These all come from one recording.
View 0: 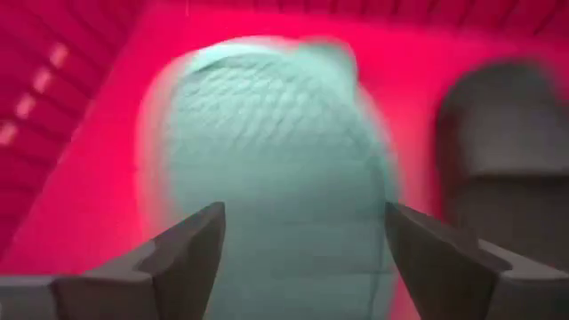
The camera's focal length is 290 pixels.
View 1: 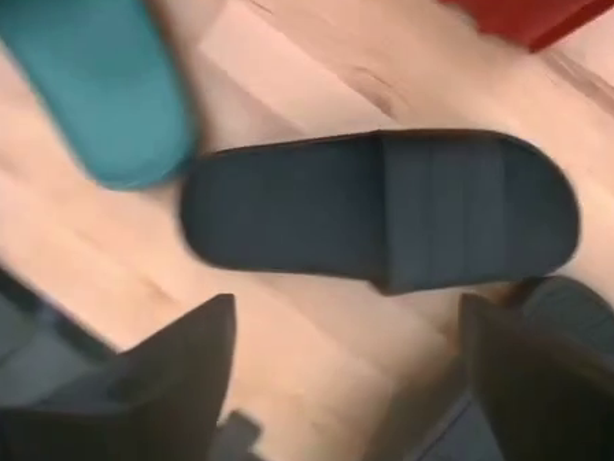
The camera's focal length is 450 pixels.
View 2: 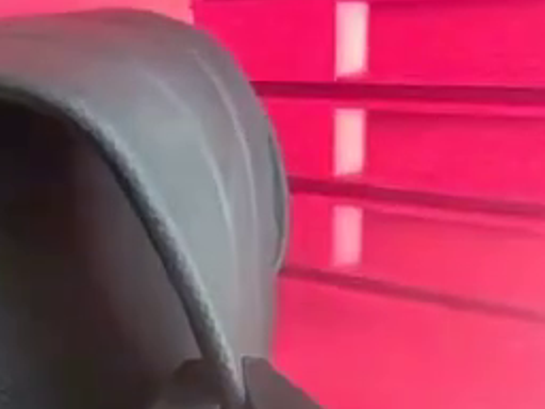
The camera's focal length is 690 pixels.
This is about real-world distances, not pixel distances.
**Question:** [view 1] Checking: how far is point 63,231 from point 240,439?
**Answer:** 0.19 m

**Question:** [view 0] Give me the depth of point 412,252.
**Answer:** 0.09 m

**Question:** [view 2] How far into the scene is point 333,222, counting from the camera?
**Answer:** 0.23 m

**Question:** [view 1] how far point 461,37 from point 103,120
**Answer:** 0.23 m

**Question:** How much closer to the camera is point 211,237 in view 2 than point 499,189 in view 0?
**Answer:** 0.10 m

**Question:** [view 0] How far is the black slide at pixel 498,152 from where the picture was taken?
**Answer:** 0.19 m

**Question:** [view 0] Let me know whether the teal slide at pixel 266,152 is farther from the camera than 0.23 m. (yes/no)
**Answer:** no

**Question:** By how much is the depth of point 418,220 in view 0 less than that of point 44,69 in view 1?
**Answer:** 0.18 m

